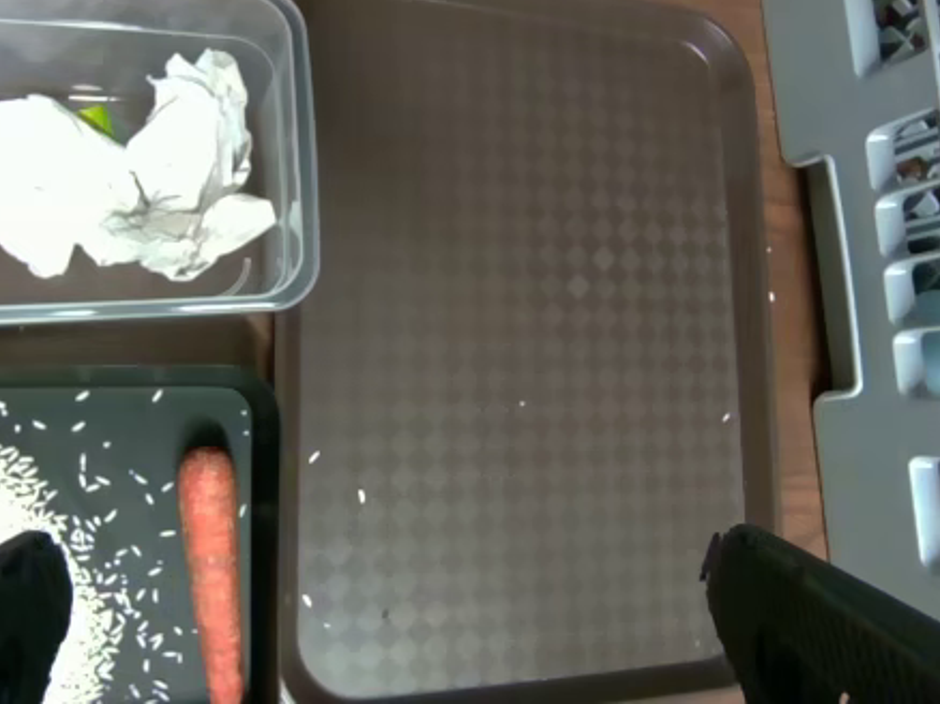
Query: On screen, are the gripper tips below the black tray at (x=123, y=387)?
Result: Yes.
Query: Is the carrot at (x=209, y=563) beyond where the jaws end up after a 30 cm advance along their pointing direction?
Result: No.
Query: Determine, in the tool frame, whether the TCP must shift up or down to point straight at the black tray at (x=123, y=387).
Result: Down.
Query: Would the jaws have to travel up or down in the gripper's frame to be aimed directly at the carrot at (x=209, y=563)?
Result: Down.
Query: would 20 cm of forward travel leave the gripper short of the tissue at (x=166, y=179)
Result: Yes.
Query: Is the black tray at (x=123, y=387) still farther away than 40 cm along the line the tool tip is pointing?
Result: No.
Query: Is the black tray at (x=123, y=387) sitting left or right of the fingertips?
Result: Left.
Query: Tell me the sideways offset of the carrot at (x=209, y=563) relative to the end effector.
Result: 7.9 cm to the left.
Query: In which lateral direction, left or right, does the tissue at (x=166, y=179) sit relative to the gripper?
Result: Left.
